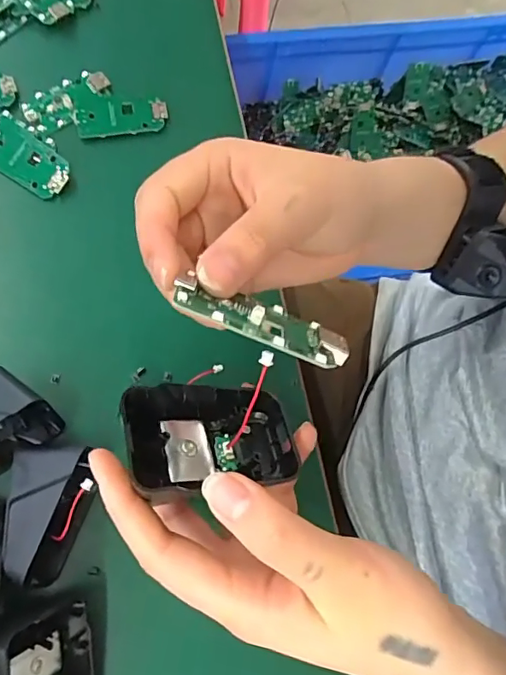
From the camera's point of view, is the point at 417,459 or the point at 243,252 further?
the point at 417,459

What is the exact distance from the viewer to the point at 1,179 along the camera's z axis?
1.031ft

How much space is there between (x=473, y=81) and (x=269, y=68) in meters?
0.32

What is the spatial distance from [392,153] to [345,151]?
0.270 ft

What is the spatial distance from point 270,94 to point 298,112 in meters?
0.06

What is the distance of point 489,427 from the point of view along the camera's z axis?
1.110 ft

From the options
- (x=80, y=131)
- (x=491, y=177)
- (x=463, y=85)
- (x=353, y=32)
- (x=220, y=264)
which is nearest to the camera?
(x=220, y=264)

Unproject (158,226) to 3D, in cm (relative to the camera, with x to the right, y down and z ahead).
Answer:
(-3.5, -4.0, 18.0)

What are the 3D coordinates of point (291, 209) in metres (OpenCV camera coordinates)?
(0.013, -0.048, 0.196)

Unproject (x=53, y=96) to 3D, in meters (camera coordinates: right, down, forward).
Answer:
(-0.142, -0.170, 0.344)

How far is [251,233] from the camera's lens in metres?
0.18

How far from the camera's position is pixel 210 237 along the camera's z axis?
8.95 inches

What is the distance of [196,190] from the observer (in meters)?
0.20

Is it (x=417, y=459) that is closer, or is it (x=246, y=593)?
(x=246, y=593)

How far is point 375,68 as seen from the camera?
0.83m

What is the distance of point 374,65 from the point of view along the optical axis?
0.82 metres

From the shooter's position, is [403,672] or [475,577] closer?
[403,672]

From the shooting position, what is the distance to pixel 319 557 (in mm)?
172

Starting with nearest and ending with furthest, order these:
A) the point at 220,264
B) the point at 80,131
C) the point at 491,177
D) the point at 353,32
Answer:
the point at 220,264, the point at 491,177, the point at 80,131, the point at 353,32

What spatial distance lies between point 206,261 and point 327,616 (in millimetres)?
130

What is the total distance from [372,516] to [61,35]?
0.42m

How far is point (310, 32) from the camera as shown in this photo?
746mm

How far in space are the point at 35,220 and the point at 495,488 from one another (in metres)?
0.34
